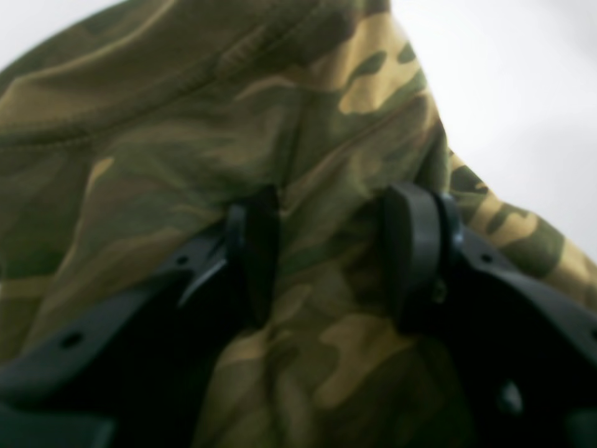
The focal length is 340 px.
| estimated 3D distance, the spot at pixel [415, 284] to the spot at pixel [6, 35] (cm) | 22.2 |
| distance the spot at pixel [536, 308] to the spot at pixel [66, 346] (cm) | 8.3 |
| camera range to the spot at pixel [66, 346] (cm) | 6.2 |
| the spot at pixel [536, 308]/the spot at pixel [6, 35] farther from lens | spot at pixel [6, 35] |
